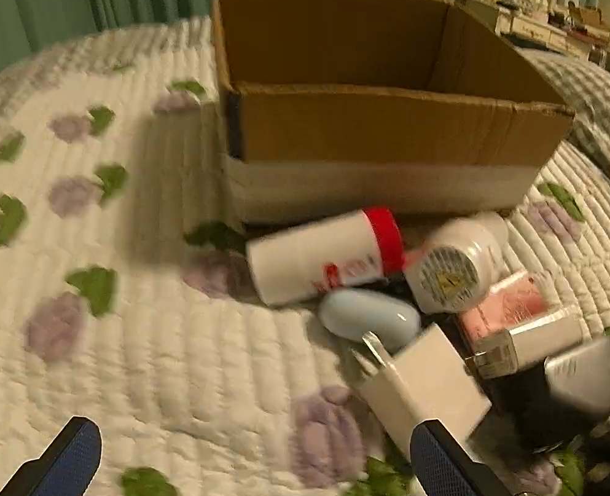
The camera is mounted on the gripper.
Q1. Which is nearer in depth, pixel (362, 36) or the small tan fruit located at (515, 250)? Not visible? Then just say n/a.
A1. n/a

Q2. Can you see an adapter? (Y/N)
A2. Y

